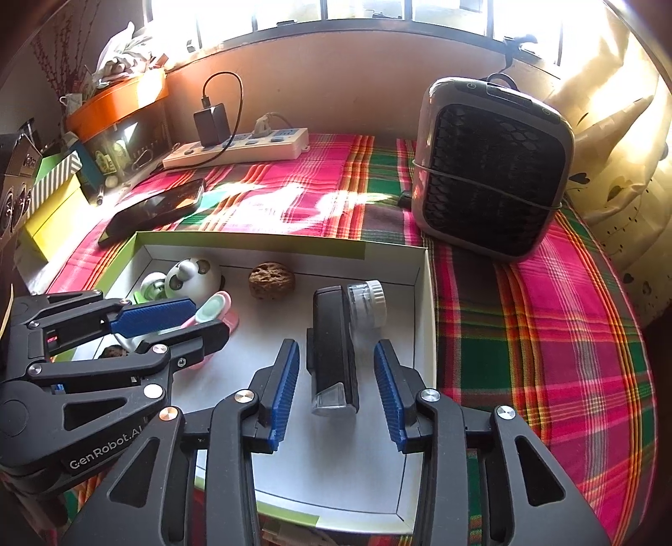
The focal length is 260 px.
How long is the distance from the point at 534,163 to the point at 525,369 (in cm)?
13.2

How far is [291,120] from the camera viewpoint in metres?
0.41

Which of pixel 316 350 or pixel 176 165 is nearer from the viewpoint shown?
pixel 316 350

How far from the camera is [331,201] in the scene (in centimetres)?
24.3

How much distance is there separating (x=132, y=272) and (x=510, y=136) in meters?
0.31

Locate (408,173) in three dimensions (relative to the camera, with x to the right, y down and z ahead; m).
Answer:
(0.091, -0.131, 0.286)

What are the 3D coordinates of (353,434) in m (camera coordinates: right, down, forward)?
(0.010, 0.076, 0.113)

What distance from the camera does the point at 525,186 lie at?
0.13m

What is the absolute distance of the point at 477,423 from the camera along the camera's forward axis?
0.215 ft

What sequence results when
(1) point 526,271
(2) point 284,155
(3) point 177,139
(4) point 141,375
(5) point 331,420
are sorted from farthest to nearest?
1. (3) point 177,139
2. (2) point 284,155
3. (1) point 526,271
4. (5) point 331,420
5. (4) point 141,375

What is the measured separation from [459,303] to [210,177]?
0.34m

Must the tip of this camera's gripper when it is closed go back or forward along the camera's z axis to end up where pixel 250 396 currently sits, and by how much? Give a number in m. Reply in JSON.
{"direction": "back", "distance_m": 0.052}

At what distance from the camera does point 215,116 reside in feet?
1.00

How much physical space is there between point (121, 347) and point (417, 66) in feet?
1.65

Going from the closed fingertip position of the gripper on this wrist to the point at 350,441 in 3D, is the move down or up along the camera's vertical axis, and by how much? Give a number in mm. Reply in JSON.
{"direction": "down", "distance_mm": 43}

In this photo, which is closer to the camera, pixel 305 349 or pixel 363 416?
pixel 363 416

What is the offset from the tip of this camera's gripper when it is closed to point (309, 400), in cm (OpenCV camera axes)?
(-1.4, 2.6, -0.3)

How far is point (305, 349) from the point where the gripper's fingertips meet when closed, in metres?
0.02

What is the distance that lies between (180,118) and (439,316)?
64.6 centimetres

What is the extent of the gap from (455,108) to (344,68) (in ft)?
1.08

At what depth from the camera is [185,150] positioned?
357 millimetres

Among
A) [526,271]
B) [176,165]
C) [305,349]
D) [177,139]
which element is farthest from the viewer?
[177,139]

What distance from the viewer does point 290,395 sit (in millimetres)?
96

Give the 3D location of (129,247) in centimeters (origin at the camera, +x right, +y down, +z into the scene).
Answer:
(-17.9, -3.0, 17.3)

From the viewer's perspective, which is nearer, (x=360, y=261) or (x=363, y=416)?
(x=363, y=416)

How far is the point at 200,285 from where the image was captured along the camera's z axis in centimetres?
16.1

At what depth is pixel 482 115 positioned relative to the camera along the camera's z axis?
0.375 ft
